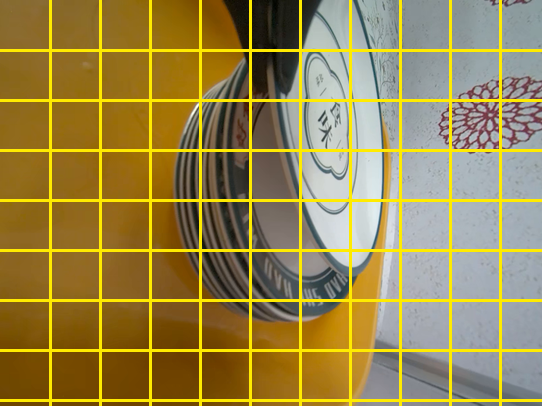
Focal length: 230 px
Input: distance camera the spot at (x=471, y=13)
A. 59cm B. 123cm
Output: A.
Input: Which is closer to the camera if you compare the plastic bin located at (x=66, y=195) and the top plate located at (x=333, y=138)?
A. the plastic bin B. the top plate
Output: A.
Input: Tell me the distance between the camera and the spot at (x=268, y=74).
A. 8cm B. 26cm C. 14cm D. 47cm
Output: A.
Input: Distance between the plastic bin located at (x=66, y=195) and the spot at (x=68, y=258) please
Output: 3cm
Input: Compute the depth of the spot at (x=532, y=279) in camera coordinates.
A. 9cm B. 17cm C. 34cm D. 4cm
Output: C.
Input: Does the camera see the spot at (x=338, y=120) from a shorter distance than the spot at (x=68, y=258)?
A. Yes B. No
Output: B.
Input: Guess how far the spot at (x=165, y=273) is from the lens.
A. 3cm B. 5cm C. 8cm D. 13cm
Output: D.
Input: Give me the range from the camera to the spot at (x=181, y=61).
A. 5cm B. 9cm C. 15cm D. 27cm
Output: C.
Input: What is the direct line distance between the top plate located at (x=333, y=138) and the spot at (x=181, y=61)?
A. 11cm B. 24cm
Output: A.
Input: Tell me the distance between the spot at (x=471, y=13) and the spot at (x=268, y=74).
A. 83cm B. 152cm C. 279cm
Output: A.
